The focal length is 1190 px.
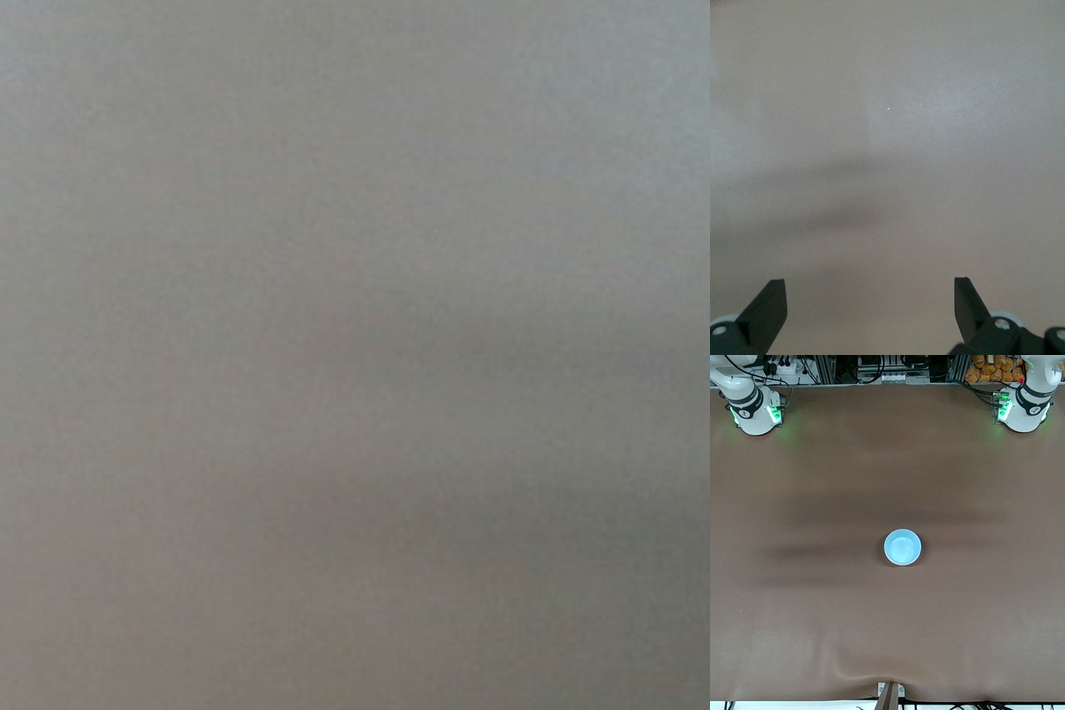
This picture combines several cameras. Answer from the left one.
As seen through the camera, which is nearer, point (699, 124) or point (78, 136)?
point (78, 136)

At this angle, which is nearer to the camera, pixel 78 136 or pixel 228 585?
pixel 78 136

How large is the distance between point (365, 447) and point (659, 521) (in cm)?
16.7

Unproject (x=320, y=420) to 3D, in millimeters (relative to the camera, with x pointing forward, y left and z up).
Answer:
(647, 21, -36)

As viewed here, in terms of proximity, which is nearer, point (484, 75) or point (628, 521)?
point (484, 75)

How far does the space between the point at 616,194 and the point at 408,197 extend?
109mm

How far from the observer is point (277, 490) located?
64.9 cm

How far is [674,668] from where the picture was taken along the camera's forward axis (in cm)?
69.7

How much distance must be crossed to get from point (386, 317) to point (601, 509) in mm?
160

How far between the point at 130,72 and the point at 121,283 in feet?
0.36

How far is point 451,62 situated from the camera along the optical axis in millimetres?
631

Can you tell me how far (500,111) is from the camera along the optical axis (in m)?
0.64

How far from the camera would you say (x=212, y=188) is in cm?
62.0

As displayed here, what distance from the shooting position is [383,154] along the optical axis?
0.63 metres

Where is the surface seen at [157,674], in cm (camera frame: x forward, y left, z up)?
(65.3, 11.1, -17.9)

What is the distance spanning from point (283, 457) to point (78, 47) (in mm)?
242

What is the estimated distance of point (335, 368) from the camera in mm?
644

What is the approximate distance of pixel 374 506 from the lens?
658mm

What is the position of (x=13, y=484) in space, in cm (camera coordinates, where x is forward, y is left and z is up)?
(62.5, 18.5, -7.1)

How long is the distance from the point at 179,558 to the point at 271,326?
138mm

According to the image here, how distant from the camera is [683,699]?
700mm
